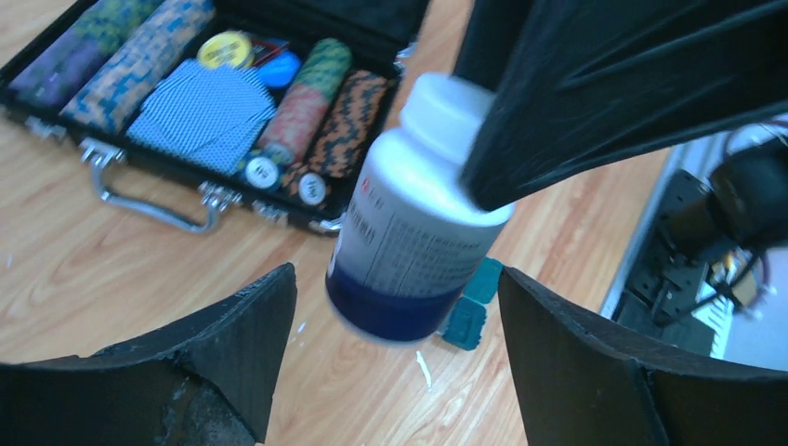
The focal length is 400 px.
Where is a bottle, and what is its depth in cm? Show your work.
Pixel: (417, 237)
Opposite edges: (361, 172), (487, 252)
Span in pixels = sqrt((487 - 361)**2 + (252 - 172)**2) = 149 px
Actual span ~ 4.6 cm
Depth = focal length * actual span / span in pixels = 400 * 4.6 / 149 = 12.3 cm
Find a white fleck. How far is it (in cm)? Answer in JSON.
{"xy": [419, 358], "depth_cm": 33.4}
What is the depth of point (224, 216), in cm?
34.5
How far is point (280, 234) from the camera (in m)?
0.35
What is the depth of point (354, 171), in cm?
36.1
